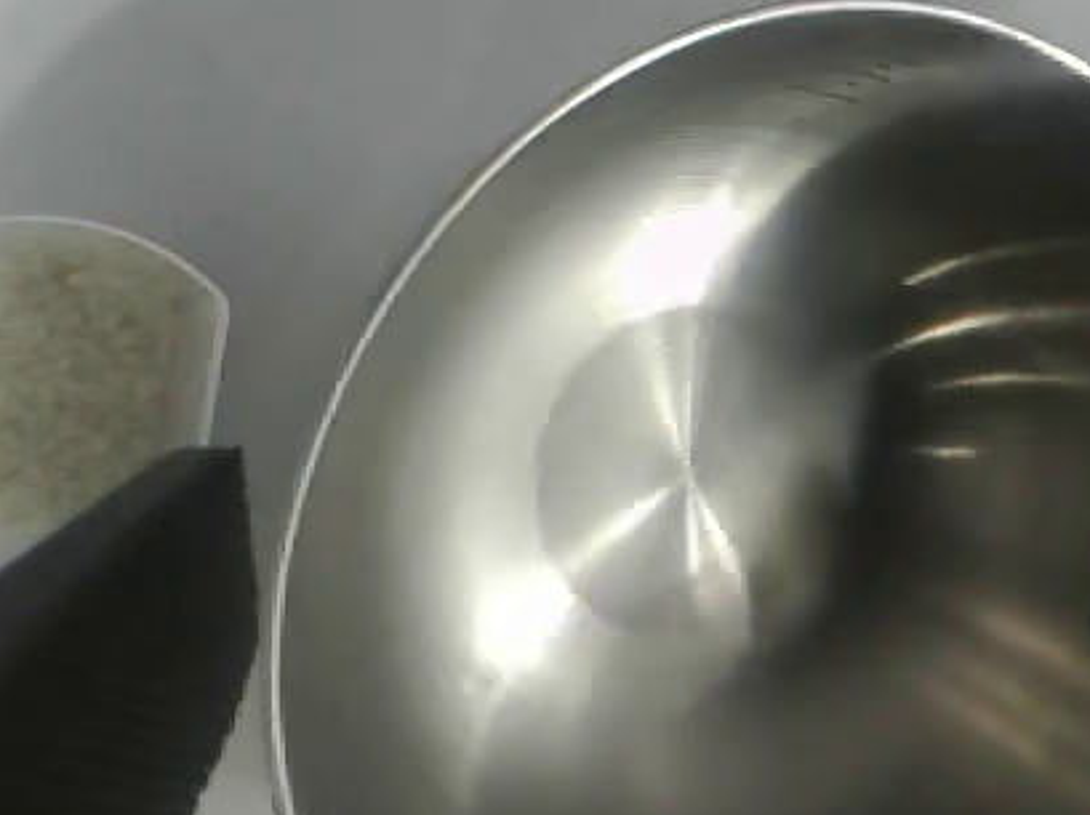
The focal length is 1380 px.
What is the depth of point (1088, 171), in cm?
27.8
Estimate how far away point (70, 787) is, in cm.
9.0
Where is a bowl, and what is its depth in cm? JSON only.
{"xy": [710, 486], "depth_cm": 33.1}
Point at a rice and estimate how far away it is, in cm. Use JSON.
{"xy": [27, 352], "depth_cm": 28.1}
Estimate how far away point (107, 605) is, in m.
0.095
